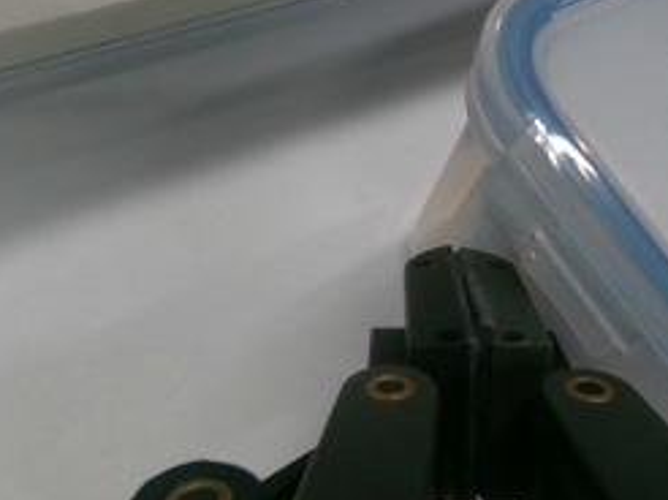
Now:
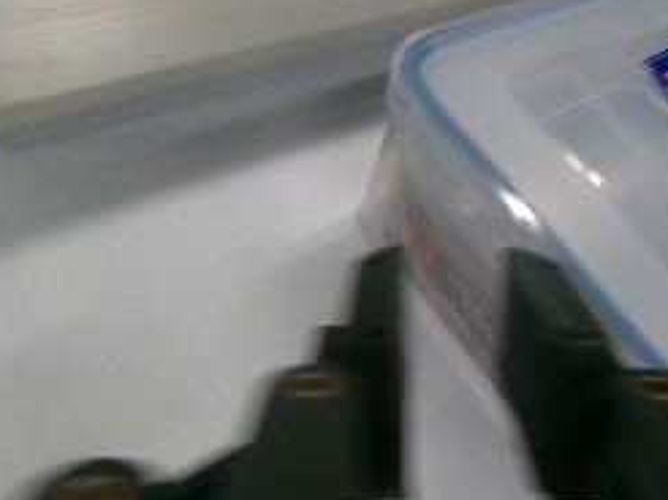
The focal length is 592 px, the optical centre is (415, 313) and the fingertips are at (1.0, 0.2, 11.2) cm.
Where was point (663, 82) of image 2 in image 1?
out of view
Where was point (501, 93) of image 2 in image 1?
[667, 83]
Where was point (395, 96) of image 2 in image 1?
[481, 87]
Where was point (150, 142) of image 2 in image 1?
[127, 111]
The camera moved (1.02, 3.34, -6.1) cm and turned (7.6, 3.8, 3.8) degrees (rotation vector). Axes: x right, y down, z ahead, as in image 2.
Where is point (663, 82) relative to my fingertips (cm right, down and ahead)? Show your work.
Match in image 1: out of view, so can't triangulate
Estimated depth: about 17.6 cm
Right of the camera = (x - centre x) * depth / focal length = (663 - 415) * 17.6 / 592 = 7.4 cm
Down from the camera = (y - centre y) * depth / focal length = (82 - 313) * 17.6 / 592 = -6.9 cm
Offset = (right, down, depth) - fingertips = (7.4, -6.9, 17.6) - (1.0, 0.2, 11.2) = (6.4, -7.1, 6.4) cm
Would the fingertips close on that exact spot? no
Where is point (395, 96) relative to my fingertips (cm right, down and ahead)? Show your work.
Match in image 1: (481, 87)
Lens distortion: small
Without the rotation = (481, 87) rotated by (-7.6, -3.8, -3.8) degrees = (428, 171)
Parallax in y = 171 - 96 = 75 px
Pixels from centre = 171 - 313 = -142 px
Depth = (focal length * move down - pixels from centre * move ahead) / parallax = (592 * 3.34 - (-142) * (-6.1)) / 75 = (1977.28 - 866.2) / 75 = 1111.08 / 75 = 14.8 cm
Right of the camera = (x - centre x) * depth / focal length = (395 - 415) * 14.8 / 592 = -0.5 cm
Down from the camera = (y - centre y) * depth / focal length = (96 - 313) * 14.8 / 592 = -5.4 cm
Offset = (right, down, depth) - fingertips = (-0.5, -5.4, 14.8) - (1.0, 0.2, 11.2) = (-1.5, -5.6, 3.6) cm
Would the fingertips close on that exact spot? no
